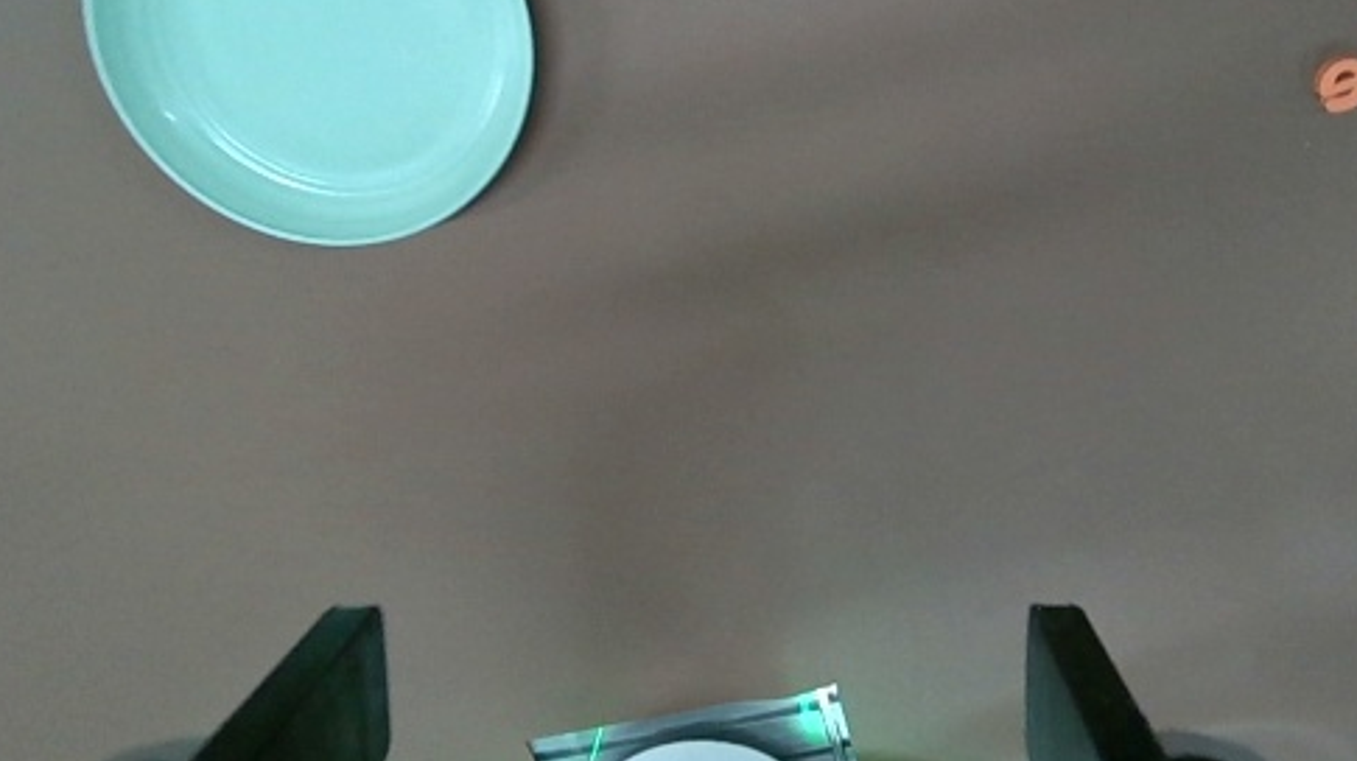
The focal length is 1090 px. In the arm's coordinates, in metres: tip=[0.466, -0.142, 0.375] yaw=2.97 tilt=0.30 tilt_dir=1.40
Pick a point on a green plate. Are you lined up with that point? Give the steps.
Green plate: at (311, 37)
Spot straight below the gripper: (751, 45)
Gap right in the picture ≈ -0.205 m
Gap up in the picture ≈ 0.011 m
Picture right, in the arm's axes = (cos(yaw), sin(yaw)) = (cos(2.97), sin(2.97)) = (-0.985, 0.171)
Picture up, in the arm's axes = (-sin(yaw), cos(yaw)) = (-0.171, -0.985)
Move = gap right × picture right + gap up × picture up = -0.205 × (-0.985, 0.171) + 0.011 × (-0.171, -0.985) = (0.200, -0.046) m
Target = tip + move = (0.466, -0.142) + (0.200, -0.046) = (0.666, -0.188) m
Distance to move = √(0.200² + (-0.046)²) = 0.205 m
Lined up (within 0.02 m)? 0.205 ≥ 0.02, so no
